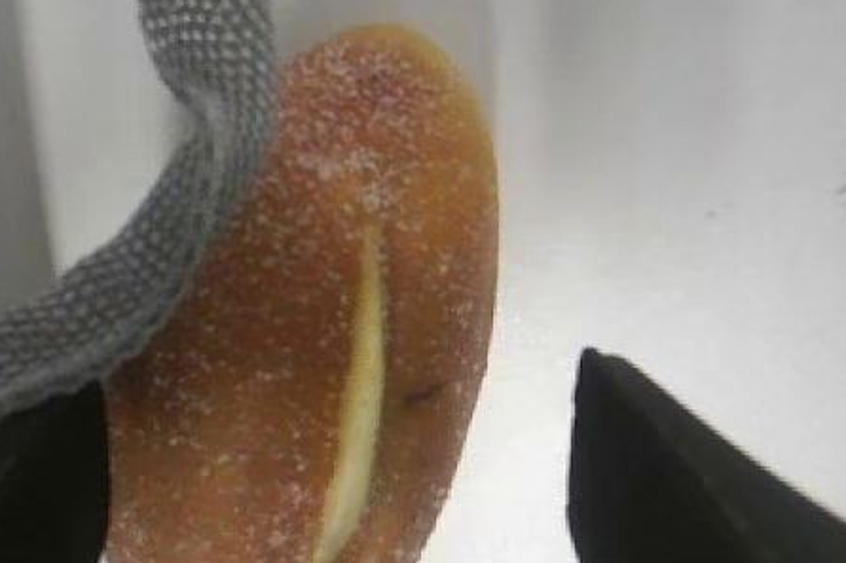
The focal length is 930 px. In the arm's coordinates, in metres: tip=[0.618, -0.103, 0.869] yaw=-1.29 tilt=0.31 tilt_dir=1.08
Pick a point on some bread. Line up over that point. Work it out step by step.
Bread: at (323, 380)
Spot straight below the gripper: (347, 399)
Gap right in the image: about -0.004 m
Gap up in the image: about 0.002 m
Image right, in the arm's axes = (cos(yaw), sin(yaw)) = (cos(-1.29), sin(-1.29)) = (0.277, -0.961)
Image up, in the arm's axes = (-sin(yaw), cos(yaw)) = (0.961, 0.277)
Move = gap right * image right + gap up * image up = -0.004 * (0.277, -0.961) + 0.002 * (0.961, 0.277) = (0.001, 0.004) m
New position = tip + move = (0.618, -0.103) + (0.001, 0.004) = (0.619, -0.099) m
Length of the move = sqrt(0.001^2 + 0.004^2) = 0.004 m
Lined up to begin with (within 0.02 m)? 0.004 < 0.02, so yes
